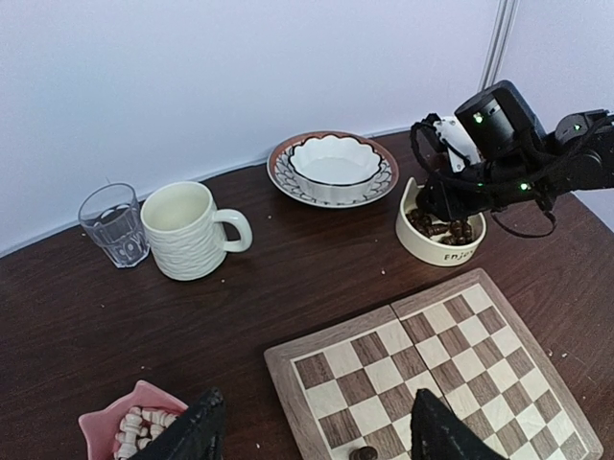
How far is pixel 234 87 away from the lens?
467 mm

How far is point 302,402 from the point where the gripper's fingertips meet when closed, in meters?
0.201

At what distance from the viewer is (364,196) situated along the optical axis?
0.450 m

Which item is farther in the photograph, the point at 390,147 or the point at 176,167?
the point at 390,147

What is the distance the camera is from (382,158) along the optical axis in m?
0.475

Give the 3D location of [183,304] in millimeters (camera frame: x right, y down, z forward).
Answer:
(-158, 78, 361)

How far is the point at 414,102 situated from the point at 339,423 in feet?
2.137

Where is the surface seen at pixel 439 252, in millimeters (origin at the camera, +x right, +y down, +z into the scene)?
(159, 17, 394)

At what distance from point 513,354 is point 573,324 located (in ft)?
0.486

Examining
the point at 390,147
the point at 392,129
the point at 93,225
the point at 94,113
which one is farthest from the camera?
the point at 392,129

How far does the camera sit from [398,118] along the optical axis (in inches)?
26.30

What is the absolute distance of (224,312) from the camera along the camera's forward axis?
35.7 centimetres

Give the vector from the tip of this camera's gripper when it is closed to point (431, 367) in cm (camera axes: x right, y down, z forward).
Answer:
(11.4, 7.4, 19.8)

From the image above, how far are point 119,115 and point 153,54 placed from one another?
4.17 inches

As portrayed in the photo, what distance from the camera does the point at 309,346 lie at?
12.11 inches

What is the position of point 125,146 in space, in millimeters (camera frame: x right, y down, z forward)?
(-301, -148, 437)

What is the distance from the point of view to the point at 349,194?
438 millimetres

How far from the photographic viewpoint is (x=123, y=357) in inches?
12.08

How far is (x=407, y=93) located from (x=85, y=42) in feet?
1.985

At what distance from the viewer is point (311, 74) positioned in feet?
1.673

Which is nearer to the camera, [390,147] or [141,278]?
[141,278]

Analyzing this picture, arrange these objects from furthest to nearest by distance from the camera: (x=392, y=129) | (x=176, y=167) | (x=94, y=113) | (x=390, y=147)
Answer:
1. (x=392, y=129)
2. (x=390, y=147)
3. (x=176, y=167)
4. (x=94, y=113)

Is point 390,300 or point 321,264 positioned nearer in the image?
point 390,300

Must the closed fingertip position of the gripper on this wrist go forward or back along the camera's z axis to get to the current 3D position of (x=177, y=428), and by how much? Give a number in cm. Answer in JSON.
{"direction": "back", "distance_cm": 2.7}

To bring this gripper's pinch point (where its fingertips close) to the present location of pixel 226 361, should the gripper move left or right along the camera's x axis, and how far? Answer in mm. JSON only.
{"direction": "left", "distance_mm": 94}

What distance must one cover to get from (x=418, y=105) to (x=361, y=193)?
0.372 meters

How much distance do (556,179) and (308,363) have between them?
0.296m
